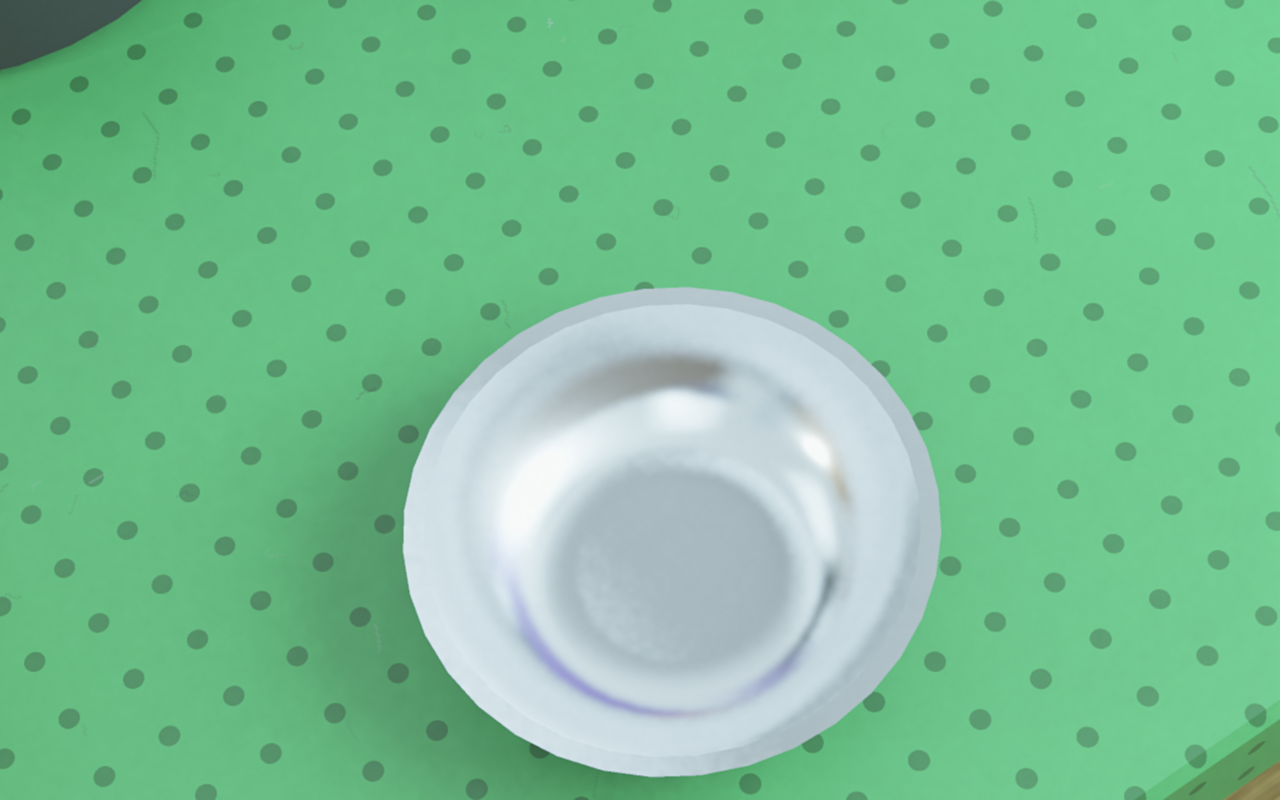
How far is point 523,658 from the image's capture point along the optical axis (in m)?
0.418

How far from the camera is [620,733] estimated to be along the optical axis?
409 mm

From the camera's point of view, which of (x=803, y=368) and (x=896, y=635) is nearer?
(x=896, y=635)

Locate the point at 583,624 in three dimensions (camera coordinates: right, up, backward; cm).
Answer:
(-0.9, -3.4, -42.4)

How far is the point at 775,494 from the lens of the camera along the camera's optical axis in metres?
0.433

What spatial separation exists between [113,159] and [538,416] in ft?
0.312

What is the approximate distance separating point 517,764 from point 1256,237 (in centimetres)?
14.9

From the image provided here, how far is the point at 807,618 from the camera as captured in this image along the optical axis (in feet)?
1.385

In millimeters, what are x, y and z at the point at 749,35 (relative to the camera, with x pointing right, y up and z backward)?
(19, 63, -477)

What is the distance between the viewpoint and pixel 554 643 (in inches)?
16.63

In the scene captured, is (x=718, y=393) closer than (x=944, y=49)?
Yes

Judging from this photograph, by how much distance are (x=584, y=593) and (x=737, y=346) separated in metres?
0.045

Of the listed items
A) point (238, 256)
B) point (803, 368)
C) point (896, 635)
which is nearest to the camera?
point (896, 635)

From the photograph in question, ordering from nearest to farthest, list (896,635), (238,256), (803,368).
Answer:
1. (896,635)
2. (803,368)
3. (238,256)

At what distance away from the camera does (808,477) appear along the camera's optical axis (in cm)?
43.2

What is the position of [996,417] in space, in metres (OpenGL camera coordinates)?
(0.057, -0.003, -0.441)

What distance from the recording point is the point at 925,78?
0.471 metres

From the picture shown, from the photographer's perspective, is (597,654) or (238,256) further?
(238,256)

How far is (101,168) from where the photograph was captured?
0.472 meters

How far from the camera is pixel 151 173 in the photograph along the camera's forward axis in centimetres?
47.1

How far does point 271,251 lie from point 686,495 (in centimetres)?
8.5

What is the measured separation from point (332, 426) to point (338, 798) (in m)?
0.063
